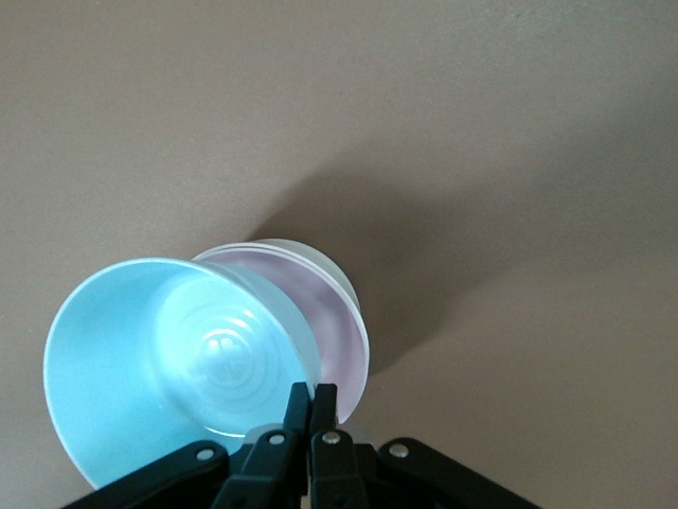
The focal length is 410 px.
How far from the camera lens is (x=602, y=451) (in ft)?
0.80

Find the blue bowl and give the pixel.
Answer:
(171, 362)

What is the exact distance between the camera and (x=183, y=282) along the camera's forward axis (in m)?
0.19

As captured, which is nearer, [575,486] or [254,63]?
[254,63]

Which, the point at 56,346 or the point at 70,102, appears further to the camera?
the point at 70,102

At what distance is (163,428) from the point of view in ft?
0.63

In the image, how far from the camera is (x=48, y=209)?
0.26 meters

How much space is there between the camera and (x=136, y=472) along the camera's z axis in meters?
0.10

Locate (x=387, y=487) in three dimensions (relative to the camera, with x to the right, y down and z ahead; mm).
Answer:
(12, 60, 106)

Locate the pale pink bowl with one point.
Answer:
(331, 318)

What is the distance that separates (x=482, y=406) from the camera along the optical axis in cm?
24.7

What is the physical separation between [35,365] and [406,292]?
0.28m

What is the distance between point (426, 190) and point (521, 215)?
0.05m

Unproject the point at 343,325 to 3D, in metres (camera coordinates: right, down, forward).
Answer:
(0.001, 0.037, 0.221)

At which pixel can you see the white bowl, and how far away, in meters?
(341,279), 0.225 meters

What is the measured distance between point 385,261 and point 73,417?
6.36 inches

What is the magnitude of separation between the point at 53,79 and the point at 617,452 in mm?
394

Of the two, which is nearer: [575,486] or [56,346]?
[56,346]

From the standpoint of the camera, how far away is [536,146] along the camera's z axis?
20.0cm

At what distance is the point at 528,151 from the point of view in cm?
20.1
